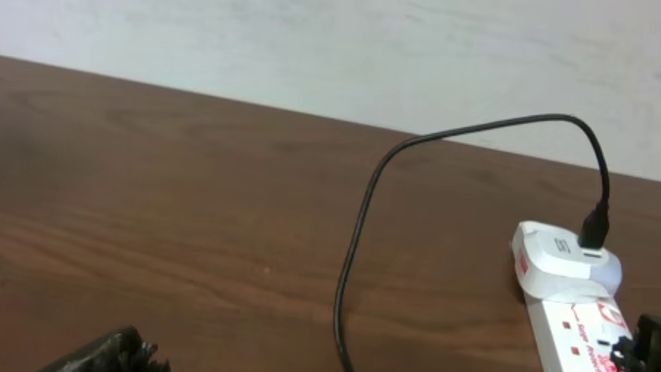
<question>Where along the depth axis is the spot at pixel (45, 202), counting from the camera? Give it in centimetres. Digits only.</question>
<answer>41.3</answer>
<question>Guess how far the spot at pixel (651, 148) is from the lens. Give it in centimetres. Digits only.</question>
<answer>57.4</answer>
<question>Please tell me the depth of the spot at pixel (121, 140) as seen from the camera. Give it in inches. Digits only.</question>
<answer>20.4</answer>
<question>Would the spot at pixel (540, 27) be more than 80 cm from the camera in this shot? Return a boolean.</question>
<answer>false</answer>
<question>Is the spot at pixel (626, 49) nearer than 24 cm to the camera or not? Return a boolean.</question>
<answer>false</answer>
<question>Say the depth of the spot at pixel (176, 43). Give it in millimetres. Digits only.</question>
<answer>628</answer>
